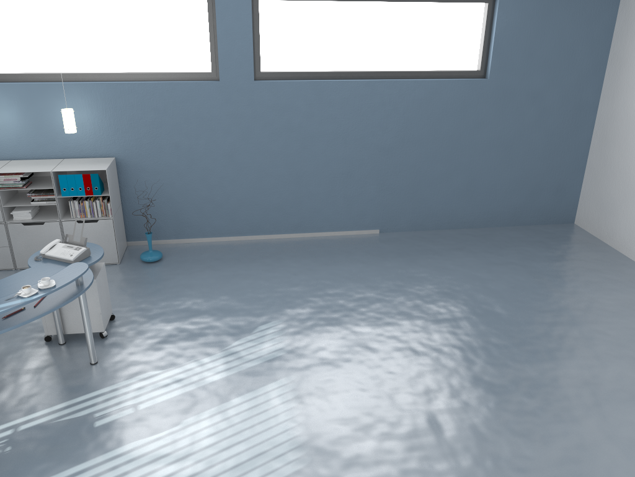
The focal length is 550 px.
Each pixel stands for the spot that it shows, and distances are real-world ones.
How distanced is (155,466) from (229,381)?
966 mm

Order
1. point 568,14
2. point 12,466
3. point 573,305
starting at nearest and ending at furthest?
point 12,466 → point 573,305 → point 568,14

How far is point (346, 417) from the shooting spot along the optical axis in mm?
4108

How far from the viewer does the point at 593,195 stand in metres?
7.41

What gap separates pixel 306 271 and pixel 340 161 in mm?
1539

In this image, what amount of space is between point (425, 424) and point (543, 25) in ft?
16.9

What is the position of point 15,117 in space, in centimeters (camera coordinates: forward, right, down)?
(620, -341, -136)

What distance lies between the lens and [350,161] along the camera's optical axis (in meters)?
6.99

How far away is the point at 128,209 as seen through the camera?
6.80m

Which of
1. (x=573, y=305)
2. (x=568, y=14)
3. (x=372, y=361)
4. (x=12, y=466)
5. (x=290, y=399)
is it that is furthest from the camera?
(x=568, y=14)

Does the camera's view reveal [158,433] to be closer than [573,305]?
Yes

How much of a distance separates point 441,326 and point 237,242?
298 centimetres

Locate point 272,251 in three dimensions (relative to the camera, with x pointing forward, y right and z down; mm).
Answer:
(6838, -559, 166)

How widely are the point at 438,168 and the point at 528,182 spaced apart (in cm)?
133

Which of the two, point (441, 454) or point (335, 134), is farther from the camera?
point (335, 134)

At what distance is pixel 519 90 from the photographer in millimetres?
6961

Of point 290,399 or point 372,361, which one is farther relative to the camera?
point 372,361

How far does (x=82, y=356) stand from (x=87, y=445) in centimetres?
113

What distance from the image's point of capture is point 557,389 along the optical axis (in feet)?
14.5

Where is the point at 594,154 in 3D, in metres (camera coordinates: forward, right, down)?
(7.34, 3.70, -1.11)

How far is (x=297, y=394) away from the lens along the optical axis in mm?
4338

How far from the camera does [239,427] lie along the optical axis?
4000 mm

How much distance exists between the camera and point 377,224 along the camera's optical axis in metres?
7.39
